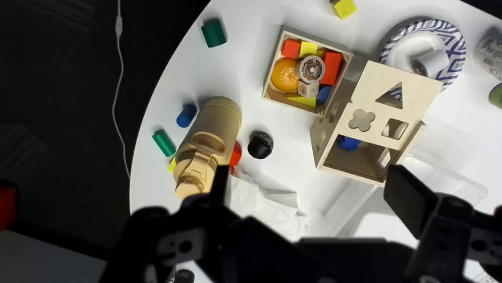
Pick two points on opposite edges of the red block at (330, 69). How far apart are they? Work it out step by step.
Actual span ≈ 6.1 cm
Endpoints: (329, 84), (333, 51)
Apparent span = sqrt((333 - 329)^2 + (84 - 51)^2) = 33 px
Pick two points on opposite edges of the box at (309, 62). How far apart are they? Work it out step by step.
Actual span ≈ 14.5 cm
Endpoints: (295, 107), (318, 37)
Apparent span = sqrt((318 - 295)^2 + (107 - 37)^2) = 74 px
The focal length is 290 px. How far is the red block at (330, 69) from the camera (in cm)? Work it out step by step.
Distance from the camera = focal length * actual span / apparent span = 290 * 6.1 / 33 = 53.6 cm
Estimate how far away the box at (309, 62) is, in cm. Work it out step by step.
Distance from the camera = focal length * actual span / apparent span = 290 * 14.5 / 74 = 56.8 cm
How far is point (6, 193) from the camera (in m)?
1.770
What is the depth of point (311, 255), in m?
0.079
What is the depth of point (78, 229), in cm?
201.6
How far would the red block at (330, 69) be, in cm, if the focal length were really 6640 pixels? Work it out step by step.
Distance from the camera = focal length * actual span / apparent span = 6640 * 6.1 / 33 = 1227.4 cm
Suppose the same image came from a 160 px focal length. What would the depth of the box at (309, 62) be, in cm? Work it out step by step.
Distance from the camera = focal length * actual span / apparent span = 160 * 14.5 / 74 = 31.4 cm
